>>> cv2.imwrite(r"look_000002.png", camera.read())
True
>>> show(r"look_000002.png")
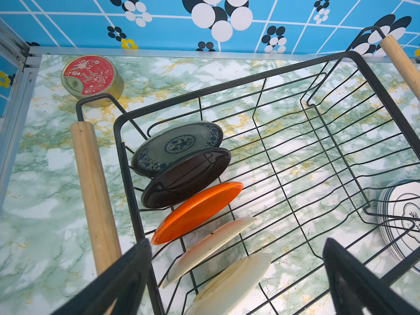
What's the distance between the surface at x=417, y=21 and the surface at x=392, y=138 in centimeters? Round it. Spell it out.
thirty-three centimetres
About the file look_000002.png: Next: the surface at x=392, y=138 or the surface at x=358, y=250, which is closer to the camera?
the surface at x=358, y=250
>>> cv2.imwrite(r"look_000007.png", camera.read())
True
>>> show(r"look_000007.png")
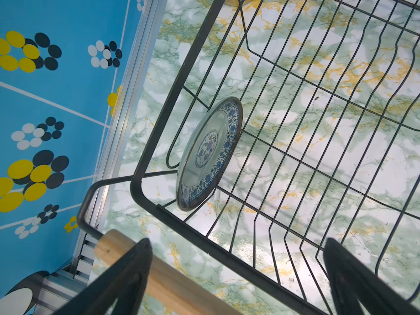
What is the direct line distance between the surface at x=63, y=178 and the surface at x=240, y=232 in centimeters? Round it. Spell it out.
thirty-four centimetres
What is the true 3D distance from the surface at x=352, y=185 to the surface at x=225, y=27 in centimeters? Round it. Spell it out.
thirty-five centimetres
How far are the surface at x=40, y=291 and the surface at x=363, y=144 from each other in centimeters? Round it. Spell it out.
sixty-five centimetres
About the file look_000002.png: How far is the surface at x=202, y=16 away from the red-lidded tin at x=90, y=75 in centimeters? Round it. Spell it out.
twenty-seven centimetres
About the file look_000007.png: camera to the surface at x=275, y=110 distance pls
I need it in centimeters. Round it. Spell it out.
twenty-nine centimetres
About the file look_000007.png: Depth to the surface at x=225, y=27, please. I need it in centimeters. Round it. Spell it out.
thirty-one centimetres
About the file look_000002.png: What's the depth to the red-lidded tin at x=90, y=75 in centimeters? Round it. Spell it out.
thirty-nine centimetres
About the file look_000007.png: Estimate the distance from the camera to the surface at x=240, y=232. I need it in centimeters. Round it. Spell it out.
thirty-one centimetres
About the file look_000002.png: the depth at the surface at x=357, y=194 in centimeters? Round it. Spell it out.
thirty-seven centimetres
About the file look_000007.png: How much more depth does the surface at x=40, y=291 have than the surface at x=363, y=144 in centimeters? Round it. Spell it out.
sixteen centimetres
